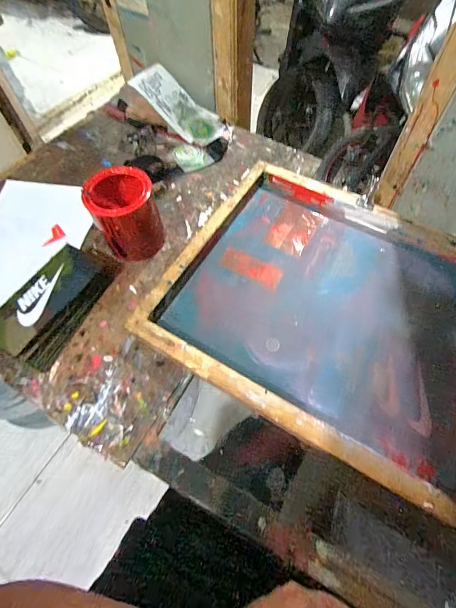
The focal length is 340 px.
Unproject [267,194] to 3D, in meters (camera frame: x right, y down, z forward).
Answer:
(0.092, -0.252, 0.720)

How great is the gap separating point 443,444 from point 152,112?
86.7cm

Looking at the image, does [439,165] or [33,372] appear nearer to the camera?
[33,372]

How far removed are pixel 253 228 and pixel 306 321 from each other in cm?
22.6

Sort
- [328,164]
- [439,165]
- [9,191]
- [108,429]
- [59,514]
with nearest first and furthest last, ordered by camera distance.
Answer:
1. [108,429]
2. [439,165]
3. [9,191]
4. [59,514]
5. [328,164]

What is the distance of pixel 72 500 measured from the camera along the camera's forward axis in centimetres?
117.9

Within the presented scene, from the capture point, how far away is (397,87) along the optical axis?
96.2 centimetres

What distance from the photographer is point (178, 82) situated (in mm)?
815

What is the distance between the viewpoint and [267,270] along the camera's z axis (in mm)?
635

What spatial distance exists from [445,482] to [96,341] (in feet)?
1.799

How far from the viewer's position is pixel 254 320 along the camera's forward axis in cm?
59.8

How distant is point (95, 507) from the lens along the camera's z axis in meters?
1.164

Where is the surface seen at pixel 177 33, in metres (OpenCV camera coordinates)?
(-0.122, -0.650, 0.721)

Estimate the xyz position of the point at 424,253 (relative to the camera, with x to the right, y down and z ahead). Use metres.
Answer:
(0.396, -0.103, 0.630)

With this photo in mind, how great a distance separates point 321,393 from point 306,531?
16.8cm

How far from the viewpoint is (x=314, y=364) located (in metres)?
0.557

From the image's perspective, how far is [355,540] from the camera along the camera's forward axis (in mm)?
476

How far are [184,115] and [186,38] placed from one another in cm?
17.6

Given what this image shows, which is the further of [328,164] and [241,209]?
[328,164]

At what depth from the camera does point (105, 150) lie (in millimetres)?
806

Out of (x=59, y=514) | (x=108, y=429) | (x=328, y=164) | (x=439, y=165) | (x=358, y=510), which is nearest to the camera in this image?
(x=358, y=510)

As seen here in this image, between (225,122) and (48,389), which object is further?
(225,122)

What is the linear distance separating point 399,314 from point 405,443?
205 mm
